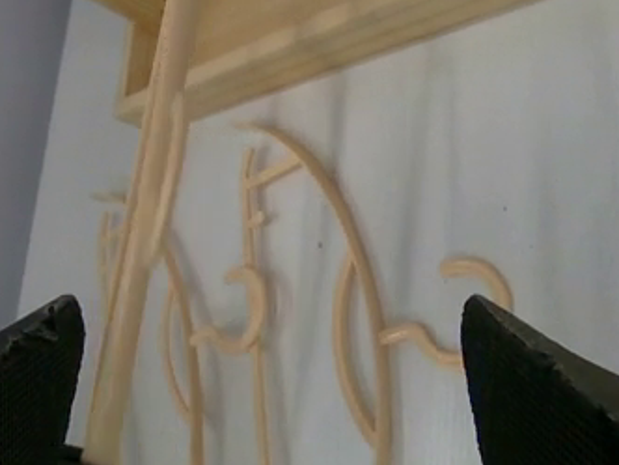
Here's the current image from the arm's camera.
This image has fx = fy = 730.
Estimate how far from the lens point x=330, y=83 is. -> 557 millimetres
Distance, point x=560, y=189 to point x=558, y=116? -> 44 millimetres
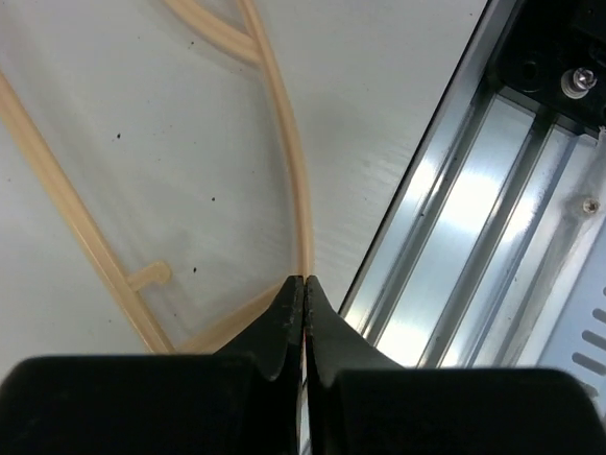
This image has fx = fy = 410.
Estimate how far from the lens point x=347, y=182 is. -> 179 millimetres
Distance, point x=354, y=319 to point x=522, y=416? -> 150 millimetres
